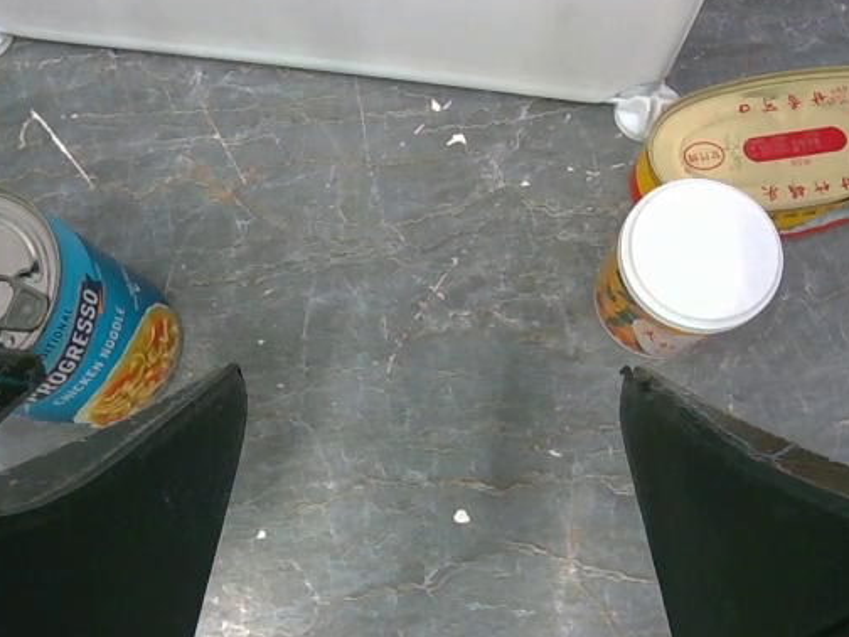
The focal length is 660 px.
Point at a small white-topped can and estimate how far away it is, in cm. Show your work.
Location: (694, 267)
Edge pixels: (596, 303), (771, 224)
Apparent size = √((771 - 596)² + (303 - 224)²) = 192 px
Physical size ≈ 8.4 cm
Distance from the camera = focal length × physical size / apparent size = 660 × 8.4 / 192 = 28.9 cm
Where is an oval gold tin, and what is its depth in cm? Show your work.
Location: (821, 144)
Edge pixels: (784, 72), (802, 233)
Apparent size = √((802 - 784)² + (233 - 72)²) = 162 px
Physical size ≈ 8.1 cm
Distance from the camera = focal length × physical size / apparent size = 660 × 8.1 / 162 = 33.0 cm
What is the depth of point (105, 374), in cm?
28.5
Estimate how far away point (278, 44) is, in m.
0.362
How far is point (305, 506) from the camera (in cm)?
32.2
